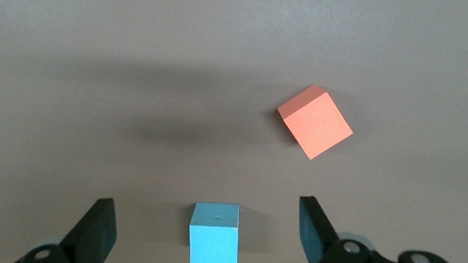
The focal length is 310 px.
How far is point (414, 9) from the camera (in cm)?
39.4
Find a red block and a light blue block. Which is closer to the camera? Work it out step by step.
Red block: pixel (312, 117), depth ≈ 36.0 cm
Light blue block: pixel (214, 222), depth ≈ 40.3 cm
Compare the depths: 36.0 < 40.3
Closer: red block
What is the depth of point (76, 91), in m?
0.433
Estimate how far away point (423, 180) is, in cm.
42.8
